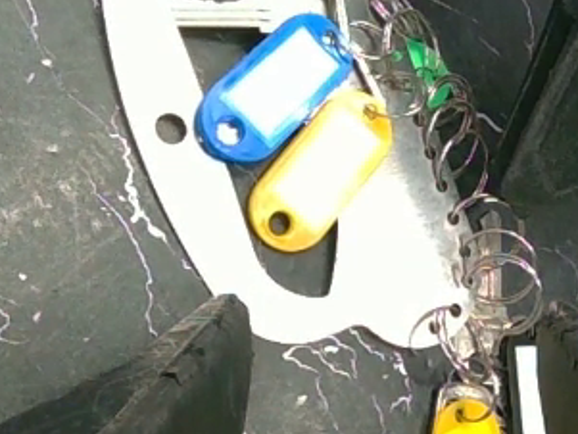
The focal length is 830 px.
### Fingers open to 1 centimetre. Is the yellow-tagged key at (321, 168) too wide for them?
Yes.

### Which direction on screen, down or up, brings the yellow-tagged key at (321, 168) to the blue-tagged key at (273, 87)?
up

